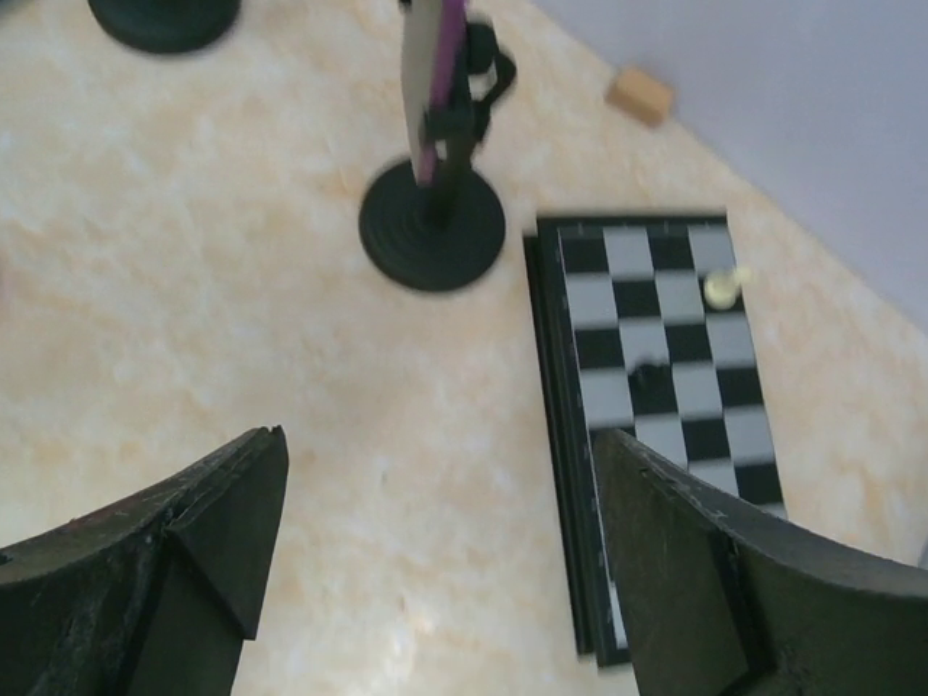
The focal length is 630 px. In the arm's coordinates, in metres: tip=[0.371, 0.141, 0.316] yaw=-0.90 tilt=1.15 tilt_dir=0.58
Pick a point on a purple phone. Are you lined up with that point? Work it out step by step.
Purple phone: pixel (432, 36)
Spot straight below the gripper: (356, 498)
Error right in the picture ≈ 0.007 m
Error up in the picture ≈ 0.167 m
Picture right, in the arm's axes = (cos(yaw), sin(yaw)) = (cos(-0.90), sin(-0.90)) = (0.622, -0.783)
Picture up, in the arm's axes = (-sin(yaw), cos(yaw)) = (0.783, 0.622)
Move = error right × picture right + error up × picture up = 0.007 × (0.622, -0.783) + 0.167 × (0.783, 0.622) = (0.135, 0.098) m
Goal = tip + move = (0.371, 0.141) + (0.135, 0.098) = (0.506, 0.239) m
Distance to move = √(0.135² + 0.098²) = 0.167 m
Lined up (within 0.02 m)? 0.167 ≥ 0.02, so no
